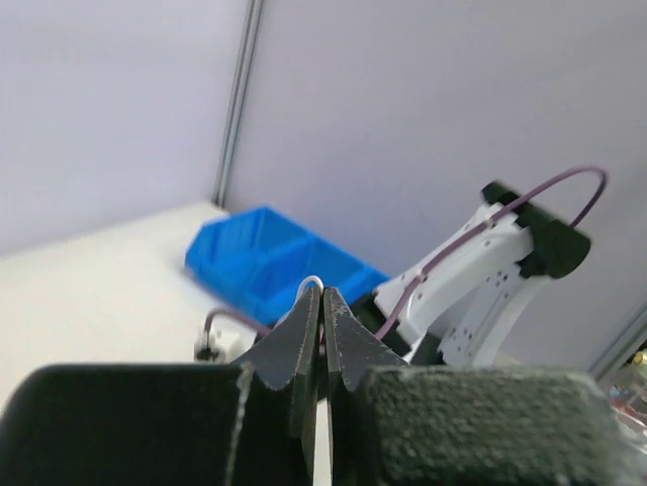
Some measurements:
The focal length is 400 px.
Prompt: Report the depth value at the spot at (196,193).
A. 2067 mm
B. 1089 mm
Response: B

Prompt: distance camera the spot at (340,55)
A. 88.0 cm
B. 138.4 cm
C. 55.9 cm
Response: A

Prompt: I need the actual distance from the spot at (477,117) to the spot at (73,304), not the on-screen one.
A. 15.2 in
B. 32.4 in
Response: B

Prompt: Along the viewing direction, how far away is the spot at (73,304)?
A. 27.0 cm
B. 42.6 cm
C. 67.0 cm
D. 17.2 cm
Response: C

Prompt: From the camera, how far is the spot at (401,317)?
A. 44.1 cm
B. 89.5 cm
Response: A

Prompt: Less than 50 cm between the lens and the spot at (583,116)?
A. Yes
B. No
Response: B

